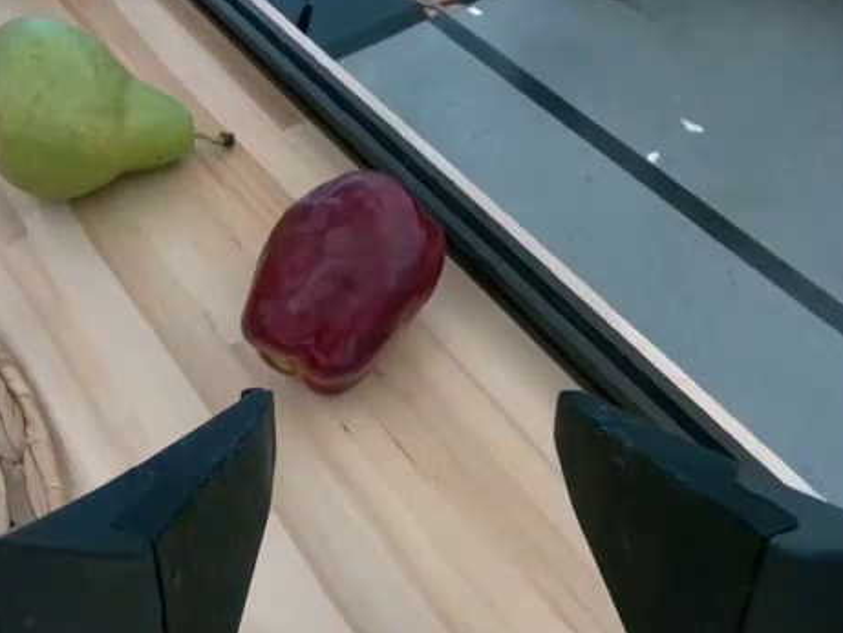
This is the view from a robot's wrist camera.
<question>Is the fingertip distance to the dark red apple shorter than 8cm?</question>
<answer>no</answer>
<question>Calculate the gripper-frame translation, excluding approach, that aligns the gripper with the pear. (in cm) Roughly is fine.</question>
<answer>left by 14, then up by 4</answer>
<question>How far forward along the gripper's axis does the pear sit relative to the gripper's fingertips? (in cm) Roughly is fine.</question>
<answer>18</answer>
